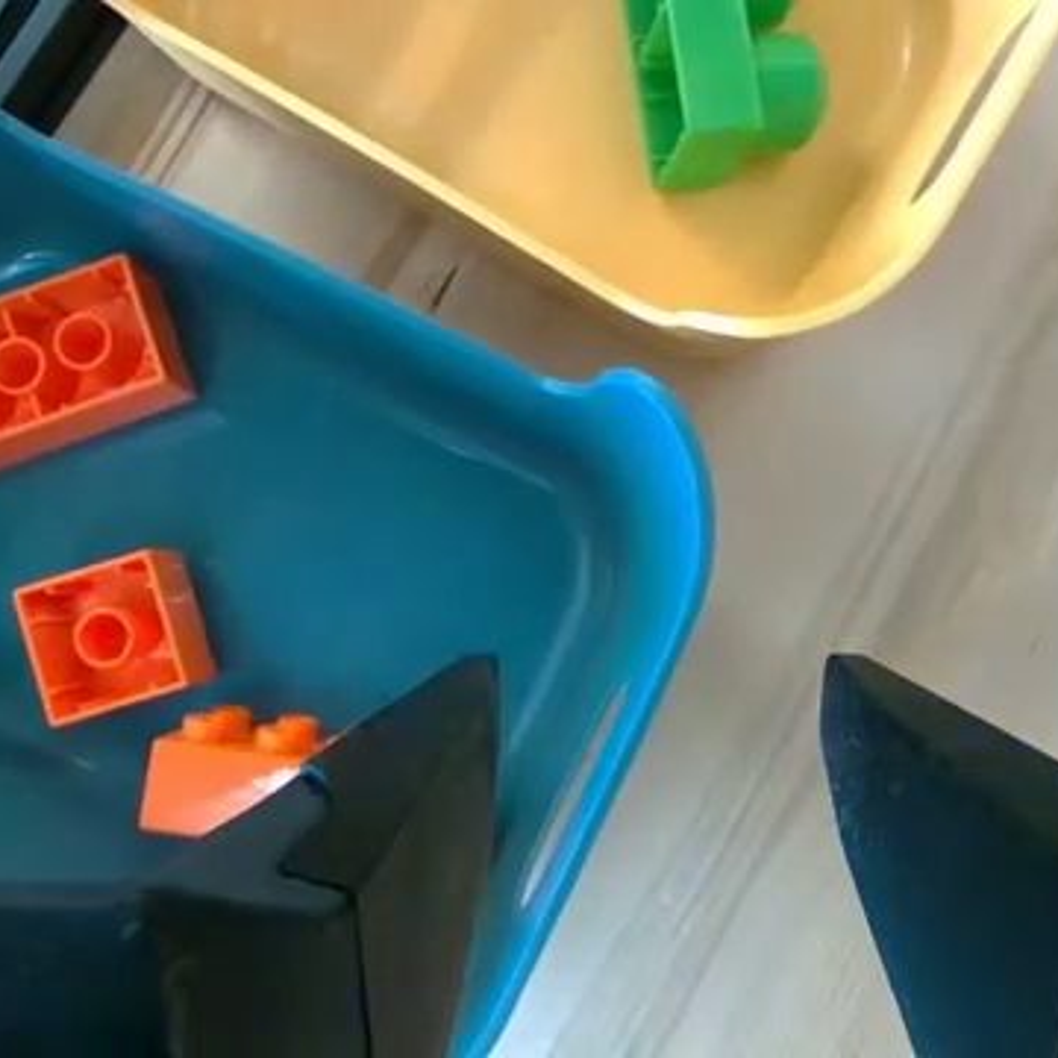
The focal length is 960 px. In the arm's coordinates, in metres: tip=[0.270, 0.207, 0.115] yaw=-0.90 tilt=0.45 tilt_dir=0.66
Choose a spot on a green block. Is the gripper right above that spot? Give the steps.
Green block: pixel (715, 86)
Spot straight below the gripper: (650, 681)
Error right in the picture ≈ 0.019 m
Error up in the picture ≈ 0.130 m
Picture right, in the arm's axes = (cos(yaw), sin(yaw)) = (cos(-0.90), sin(-0.90)) = (0.622, -0.783)
Picture up, in the arm's axes = (-sin(yaw), cos(yaw)) = (0.783, 0.622)
Move = error right × picture right + error up × picture up = 0.019 × (0.622, -0.783) + 0.130 × (0.783, 0.622) = (0.114, 0.066) m
New position = tip + move = (0.270, 0.207) + (0.114, 0.066) = (0.384, 0.273) m
Length of the move = √(0.114² + 0.066²) = 0.132 m
Lined up (within 0.02 m)? 0.132 ≥ 0.02, so no
